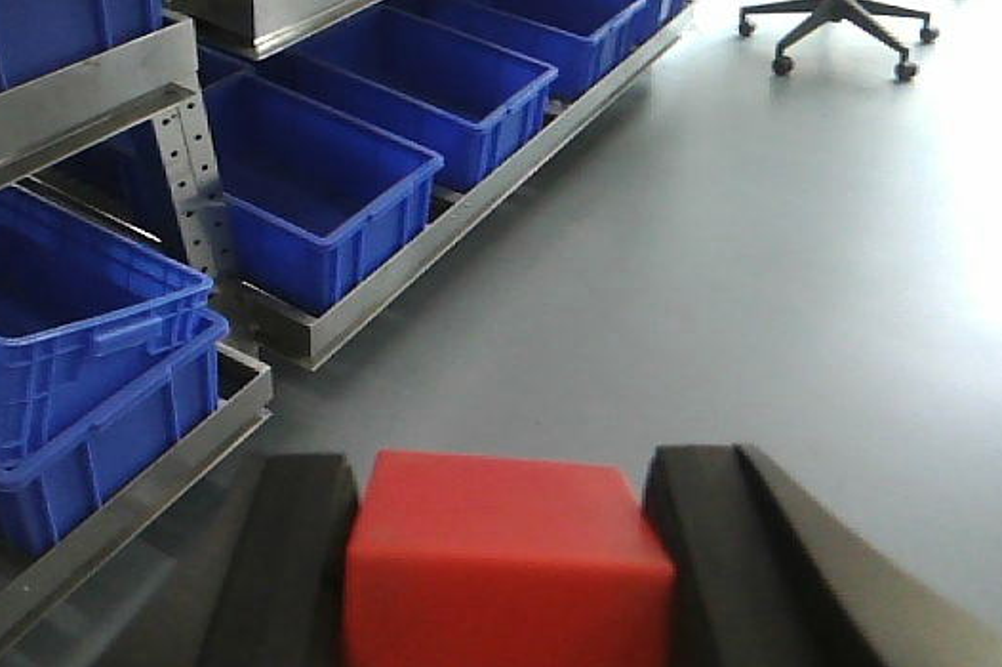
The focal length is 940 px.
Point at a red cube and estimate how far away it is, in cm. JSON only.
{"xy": [507, 582], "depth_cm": 9.1}
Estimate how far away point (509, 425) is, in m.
1.625
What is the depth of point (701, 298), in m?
1.922
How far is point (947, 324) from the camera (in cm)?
181.6
